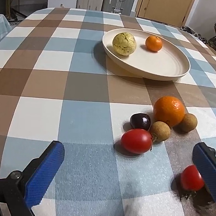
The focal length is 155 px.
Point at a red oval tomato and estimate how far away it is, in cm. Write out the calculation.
Pixel: (137, 141)
Endpoints: (120, 141), (152, 141)
Apparent span = 152 - 120 = 32 px
Physical span ≈ 4.0 cm
Depth = focal length · physical span / apparent span = 155 · 4.0 / 32 = 19.4 cm
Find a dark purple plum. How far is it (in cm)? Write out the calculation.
Pixel: (140, 121)
Endpoints: (129, 119), (151, 122)
Apparent span = √((151 - 129)² + (122 - 119)²) = 22 px
Physical span ≈ 3.1 cm
Depth = focal length · physical span / apparent span = 155 · 3.1 / 22 = 21.8 cm
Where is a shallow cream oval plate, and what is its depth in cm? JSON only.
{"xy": [172, 71], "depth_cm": 36.7}
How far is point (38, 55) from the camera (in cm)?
29.2
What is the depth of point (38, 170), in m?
0.070
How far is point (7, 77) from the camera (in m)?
0.224
